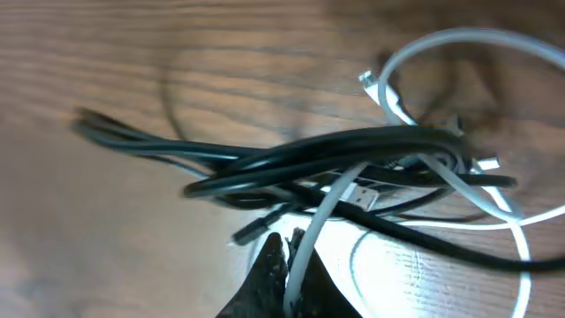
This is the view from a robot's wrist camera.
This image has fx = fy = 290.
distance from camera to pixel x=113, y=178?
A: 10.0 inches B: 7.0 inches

A

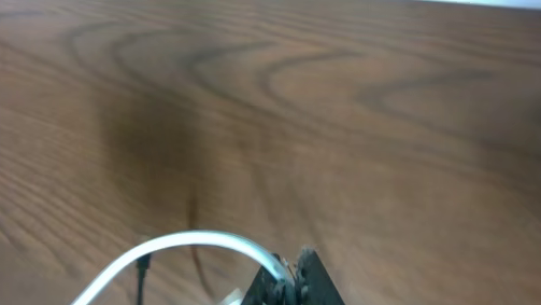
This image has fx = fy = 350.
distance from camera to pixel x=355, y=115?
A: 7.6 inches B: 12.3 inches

B

